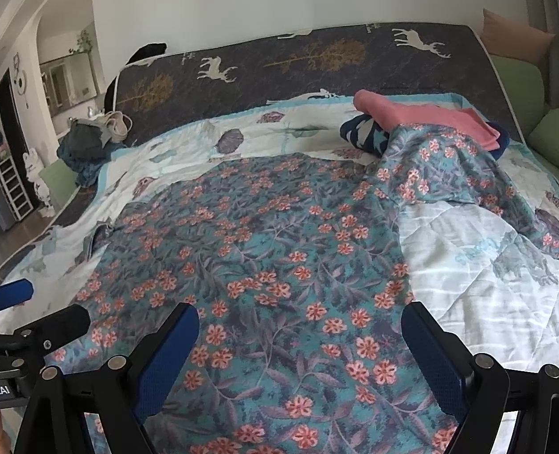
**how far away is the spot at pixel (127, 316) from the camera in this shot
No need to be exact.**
259 millimetres

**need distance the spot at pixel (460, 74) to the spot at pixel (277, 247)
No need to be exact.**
1066 millimetres

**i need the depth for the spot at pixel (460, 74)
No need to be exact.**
785 millimetres

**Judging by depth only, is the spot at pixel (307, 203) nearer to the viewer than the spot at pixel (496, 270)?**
no

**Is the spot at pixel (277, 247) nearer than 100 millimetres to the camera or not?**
no

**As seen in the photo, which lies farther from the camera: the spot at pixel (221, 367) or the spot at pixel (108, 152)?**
the spot at pixel (108, 152)

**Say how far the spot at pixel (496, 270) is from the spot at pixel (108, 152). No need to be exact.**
1464 millimetres

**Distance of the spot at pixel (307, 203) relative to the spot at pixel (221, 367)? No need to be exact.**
240 millimetres

